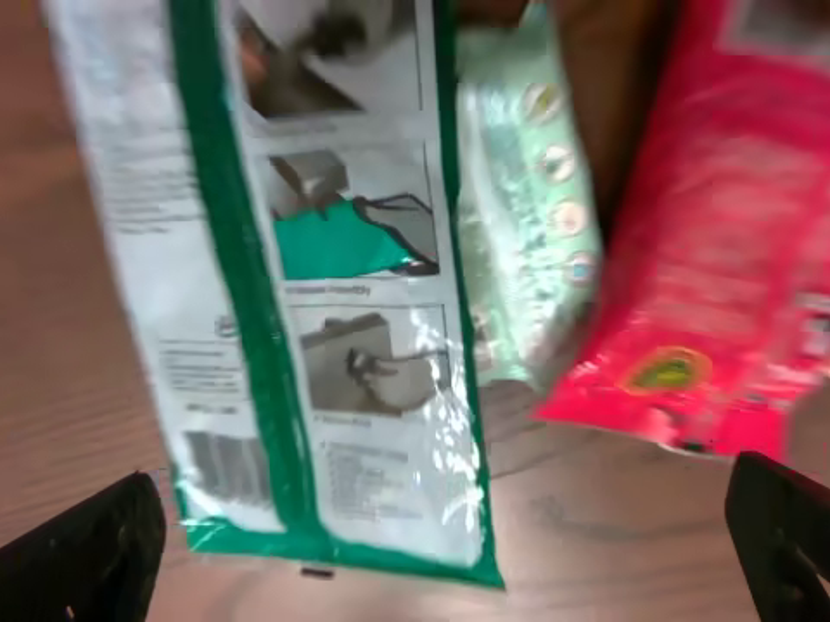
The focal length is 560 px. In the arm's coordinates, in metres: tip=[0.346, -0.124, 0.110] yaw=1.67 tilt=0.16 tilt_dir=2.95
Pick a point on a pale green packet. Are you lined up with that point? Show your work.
Pale green packet: at (529, 235)
Going straight down, the gripper lands at: (419, 348)
Offset right in the picture ~ 0.038 m
Offset up in the picture ~ 0.030 m
Picture right, in the arm's axes = (cos(yaw), sin(yaw)) = (cos(1.67), sin(1.67)) = (-0.099, 0.995)
Picture up, in the arm's axes = (-sin(yaw), cos(yaw)) = (-0.995, -0.099)
Move = offset right * picture right + offset up * picture up = 0.038 * (-0.099, 0.995) + 0.030 * (-0.995, -0.099) = (-0.034, 0.035) m
Goal = tip + move = (0.346, -0.124) + (-0.034, 0.035) = (0.312, -0.089) m
Length of the move = sqrt((-0.034)**2 + 0.035**2) = 0.049 m
Lined up (within 0.02 m)? 0.049 >= 0.02, so no
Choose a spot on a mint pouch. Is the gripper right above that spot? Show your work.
Mint pouch: at (265, 106)
Going straight down, the gripper lands at: (419, 348)
Offset right in the picture ~ -0.045 m
Offset up in the picture ~ 0.071 m
Picture right, in the arm's axes = (cos(yaw), sin(yaw)) = (cos(1.67), sin(1.67)) = (-0.099, 0.995)
Picture up, in the arm's axes = (-sin(yaw), cos(yaw)) = (-0.995, -0.099)
Move = offset right * picture right + offset up * picture up = -0.045 * (-0.099, 0.995) + 0.071 * (-0.995, -0.099) = (-0.066, -0.052) m
Goal = tip + move = (0.346, -0.124) + (-0.066, -0.052) = (0.280, -0.176) m
Length of the move = sqrt((-0.066)**2 + (-0.052)**2) = 0.084 m
Lined up (within 0.02 m)? 0.084 >= 0.02, so no
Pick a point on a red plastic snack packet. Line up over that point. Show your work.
Red plastic snack packet: at (799, 120)
Going straight down, the gripper lands at: (419, 348)
Offset right in the picture ~ 0.116 m
Offset up in the picture ~ 0.069 m
Picture right, in the arm's axes = (cos(yaw), sin(yaw)) = (cos(1.67), sin(1.67)) = (-0.099, 0.995)
Picture up, in the arm's axes = (-sin(yaw), cos(yaw)) = (-0.995, -0.099)
Move = offset right * picture right + offset up * picture up = 0.116 * (-0.099, 0.995) + 0.069 * (-0.995, -0.099) = (-0.080, 0.109) m
Goal = tip + move = (0.346, -0.124) + (-0.080, 0.109) = (0.266, -0.015) m
Length of the move = sqrt((-0.080)**2 + 0.109**2) = 0.135 m
Already lined up (within 0.02 m)? 0.135 >= 0.02, so no
